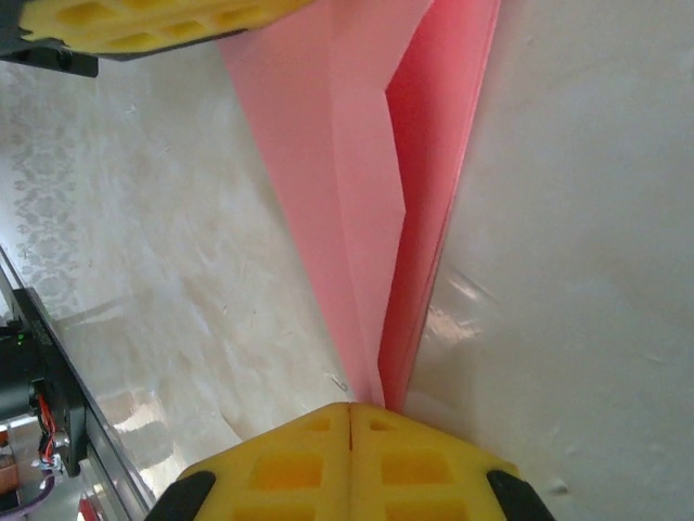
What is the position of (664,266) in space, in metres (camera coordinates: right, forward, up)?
(0.041, 0.054, 0.000)

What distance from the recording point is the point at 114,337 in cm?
21.9

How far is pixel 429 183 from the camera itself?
76 mm

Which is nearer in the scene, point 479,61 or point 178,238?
point 479,61

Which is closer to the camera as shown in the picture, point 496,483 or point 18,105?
point 496,483

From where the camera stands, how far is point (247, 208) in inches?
4.68

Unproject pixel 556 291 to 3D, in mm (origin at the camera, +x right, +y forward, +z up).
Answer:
(31, 64, -4)

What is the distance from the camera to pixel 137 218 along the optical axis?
178 mm

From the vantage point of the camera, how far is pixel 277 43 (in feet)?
0.327

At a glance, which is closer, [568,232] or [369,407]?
[568,232]

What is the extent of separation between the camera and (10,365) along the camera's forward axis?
0.315m

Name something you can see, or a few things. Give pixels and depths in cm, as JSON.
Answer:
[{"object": "layered paper", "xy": [363, 207], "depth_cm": 8.7}]

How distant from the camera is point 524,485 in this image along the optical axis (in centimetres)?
6.0

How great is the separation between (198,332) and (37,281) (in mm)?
292

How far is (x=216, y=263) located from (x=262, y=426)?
0.052 meters

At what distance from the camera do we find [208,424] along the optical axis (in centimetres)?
15.3

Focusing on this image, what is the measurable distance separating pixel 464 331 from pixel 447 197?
2.4cm

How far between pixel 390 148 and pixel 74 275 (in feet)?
0.836
